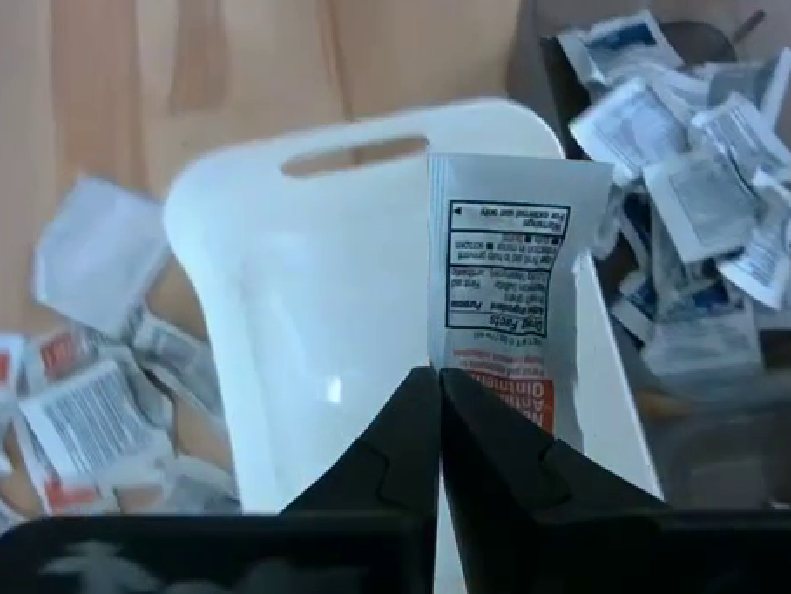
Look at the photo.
The width across the white packet @ (103, 251) works out to 5.9 centimeters.
